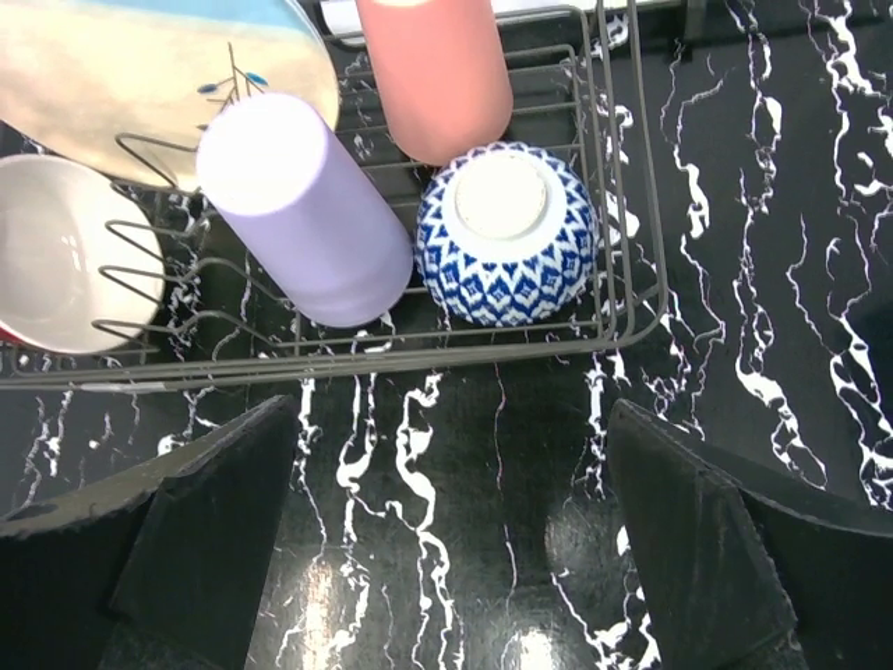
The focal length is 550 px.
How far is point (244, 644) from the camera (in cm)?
11.4
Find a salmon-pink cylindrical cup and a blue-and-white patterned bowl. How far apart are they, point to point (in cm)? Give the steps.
Salmon-pink cylindrical cup: at (436, 49), depth ≈ 27.0 cm
Blue-and-white patterned bowl: at (507, 233), depth ≈ 29.3 cm
Difference across the image ≈ 9.5 cm
Depth difference = 29.3 - 27.0 = 2.3 cm
Total distance = sqrt(difference across the image^2 + depth difference^2) = sqrt(9.5^2 + 2.3^2) = 9.8 cm
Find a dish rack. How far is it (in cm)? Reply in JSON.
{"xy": [225, 328], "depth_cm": 38.6}
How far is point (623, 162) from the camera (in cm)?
37.5
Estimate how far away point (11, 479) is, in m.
0.383
